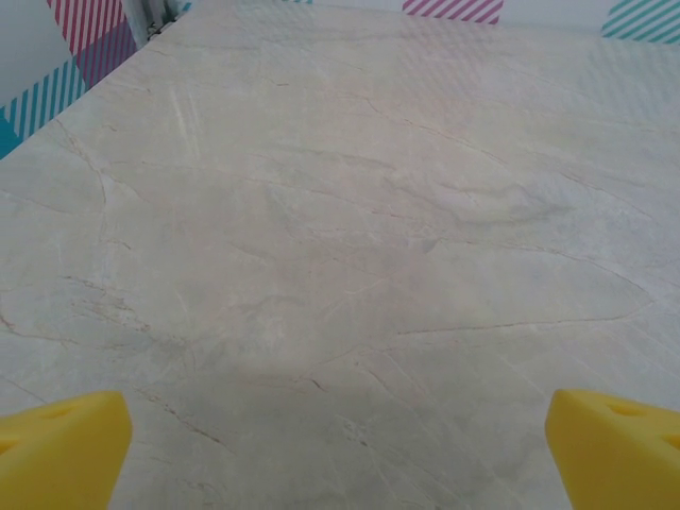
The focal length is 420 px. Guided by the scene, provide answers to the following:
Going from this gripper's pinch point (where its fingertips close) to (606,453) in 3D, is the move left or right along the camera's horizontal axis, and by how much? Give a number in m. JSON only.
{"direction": "right", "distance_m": 0.049}

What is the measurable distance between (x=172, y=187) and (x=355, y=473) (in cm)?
17.4

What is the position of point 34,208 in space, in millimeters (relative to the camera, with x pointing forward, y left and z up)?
(220, 160, 25)

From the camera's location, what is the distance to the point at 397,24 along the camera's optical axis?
0.373 meters

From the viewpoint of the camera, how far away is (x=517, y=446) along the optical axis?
0.146 metres

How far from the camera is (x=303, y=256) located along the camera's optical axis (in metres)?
0.200

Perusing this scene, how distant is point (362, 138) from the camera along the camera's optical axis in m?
0.262

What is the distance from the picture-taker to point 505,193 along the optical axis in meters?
0.230

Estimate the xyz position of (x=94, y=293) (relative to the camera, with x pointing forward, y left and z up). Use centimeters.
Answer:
(18.6, 10.8, -1.7)

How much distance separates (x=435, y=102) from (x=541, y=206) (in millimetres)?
112

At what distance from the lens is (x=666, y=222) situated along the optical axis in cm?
21.7

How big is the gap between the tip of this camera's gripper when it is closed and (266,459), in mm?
65

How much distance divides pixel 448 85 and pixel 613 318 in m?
0.201

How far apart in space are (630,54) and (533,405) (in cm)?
33.4

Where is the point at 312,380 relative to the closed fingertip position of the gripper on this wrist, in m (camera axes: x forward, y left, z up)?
(0.068, 0.009, -0.013)

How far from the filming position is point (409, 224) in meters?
0.214

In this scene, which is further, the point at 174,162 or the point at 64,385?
the point at 174,162

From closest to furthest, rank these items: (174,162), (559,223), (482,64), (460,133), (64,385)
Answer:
(64,385) < (559,223) < (174,162) < (460,133) < (482,64)

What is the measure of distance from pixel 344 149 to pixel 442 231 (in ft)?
0.273

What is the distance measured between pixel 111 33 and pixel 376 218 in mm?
352

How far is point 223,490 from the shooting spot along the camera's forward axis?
5.37 inches

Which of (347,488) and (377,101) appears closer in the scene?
(347,488)

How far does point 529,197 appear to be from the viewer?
228mm

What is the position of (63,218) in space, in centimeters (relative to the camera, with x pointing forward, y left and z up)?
(21.6, 14.1, 2.0)

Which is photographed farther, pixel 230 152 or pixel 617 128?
pixel 617 128

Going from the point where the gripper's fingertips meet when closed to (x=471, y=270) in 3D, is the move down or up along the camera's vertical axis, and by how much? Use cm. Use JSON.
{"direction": "up", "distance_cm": 2.9}

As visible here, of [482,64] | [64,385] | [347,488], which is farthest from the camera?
[482,64]
